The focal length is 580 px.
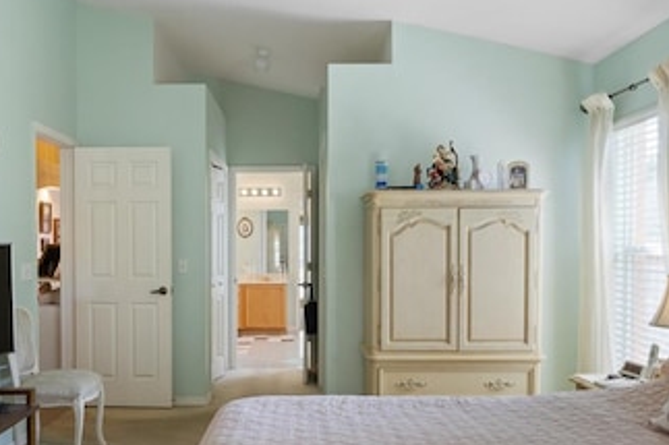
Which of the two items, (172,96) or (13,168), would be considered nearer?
(13,168)

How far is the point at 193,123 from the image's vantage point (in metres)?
4.52

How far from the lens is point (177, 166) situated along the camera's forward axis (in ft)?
14.8

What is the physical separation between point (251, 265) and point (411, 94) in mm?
5667

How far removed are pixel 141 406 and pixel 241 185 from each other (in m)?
5.02

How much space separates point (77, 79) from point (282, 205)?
485 centimetres

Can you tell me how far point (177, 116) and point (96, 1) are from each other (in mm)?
1041

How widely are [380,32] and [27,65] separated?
2.43 metres

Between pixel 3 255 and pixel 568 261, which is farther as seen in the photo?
pixel 568 261

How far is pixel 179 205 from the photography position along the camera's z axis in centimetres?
453

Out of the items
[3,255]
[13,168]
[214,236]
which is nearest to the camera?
[3,255]

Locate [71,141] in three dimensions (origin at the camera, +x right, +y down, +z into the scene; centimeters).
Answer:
(-199, -61, 427)

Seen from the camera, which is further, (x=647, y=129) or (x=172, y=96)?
(x=172, y=96)

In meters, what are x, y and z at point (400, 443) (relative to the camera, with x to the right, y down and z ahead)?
(0.19, 0.65, 1.72)

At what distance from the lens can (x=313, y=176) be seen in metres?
5.37

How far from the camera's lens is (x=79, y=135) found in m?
4.43

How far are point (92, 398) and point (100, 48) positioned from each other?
2.68 metres

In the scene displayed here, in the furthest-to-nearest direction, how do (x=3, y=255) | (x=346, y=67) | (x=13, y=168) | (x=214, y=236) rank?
(x=214, y=236) → (x=346, y=67) → (x=13, y=168) → (x=3, y=255)

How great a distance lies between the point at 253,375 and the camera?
559 centimetres

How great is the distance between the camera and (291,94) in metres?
5.90

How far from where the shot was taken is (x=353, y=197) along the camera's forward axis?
13.5 ft

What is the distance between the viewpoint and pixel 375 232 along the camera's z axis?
3610 mm

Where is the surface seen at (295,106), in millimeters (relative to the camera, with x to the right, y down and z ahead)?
(-420, -1163, 5893)
